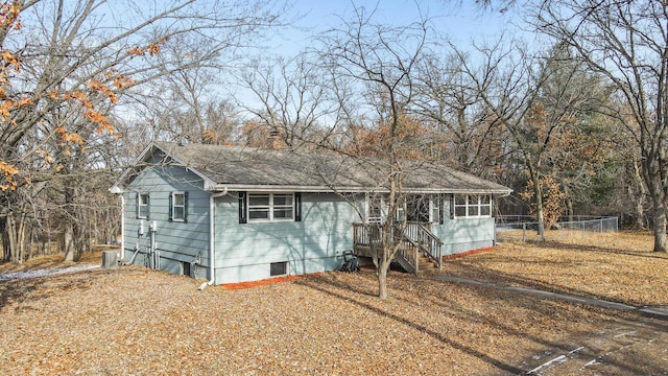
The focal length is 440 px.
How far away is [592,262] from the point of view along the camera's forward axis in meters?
14.8

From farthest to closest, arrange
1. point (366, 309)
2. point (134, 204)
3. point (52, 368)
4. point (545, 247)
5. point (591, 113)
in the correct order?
point (591, 113) → point (545, 247) → point (134, 204) → point (366, 309) → point (52, 368)

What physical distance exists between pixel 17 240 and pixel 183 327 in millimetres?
22292

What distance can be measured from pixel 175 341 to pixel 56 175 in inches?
120

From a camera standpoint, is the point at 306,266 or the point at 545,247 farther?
the point at 545,247

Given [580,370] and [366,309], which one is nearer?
[580,370]

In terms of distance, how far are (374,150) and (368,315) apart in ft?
14.6

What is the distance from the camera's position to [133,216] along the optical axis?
53.6 feet

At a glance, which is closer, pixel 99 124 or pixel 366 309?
pixel 99 124

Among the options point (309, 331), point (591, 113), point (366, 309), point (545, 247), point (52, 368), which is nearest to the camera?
point (52, 368)

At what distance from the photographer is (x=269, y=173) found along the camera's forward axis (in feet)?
43.3

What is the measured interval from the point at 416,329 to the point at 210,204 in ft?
21.4

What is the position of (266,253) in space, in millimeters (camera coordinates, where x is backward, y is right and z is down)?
(-12695, -1950, 1889)

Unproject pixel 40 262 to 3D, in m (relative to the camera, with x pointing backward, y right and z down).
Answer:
(-22.52, -15.09, 3.83)

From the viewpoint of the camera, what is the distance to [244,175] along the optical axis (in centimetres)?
1225

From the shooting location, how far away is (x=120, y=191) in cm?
1638

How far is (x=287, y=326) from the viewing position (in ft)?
25.9

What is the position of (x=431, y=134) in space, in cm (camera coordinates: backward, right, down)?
(-1758, 391, -216)

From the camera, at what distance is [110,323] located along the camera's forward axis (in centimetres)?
794

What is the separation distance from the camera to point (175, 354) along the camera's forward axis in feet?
21.0

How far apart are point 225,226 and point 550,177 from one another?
2078 centimetres

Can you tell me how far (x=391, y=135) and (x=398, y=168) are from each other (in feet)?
2.54

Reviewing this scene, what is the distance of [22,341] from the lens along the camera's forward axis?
6969 mm
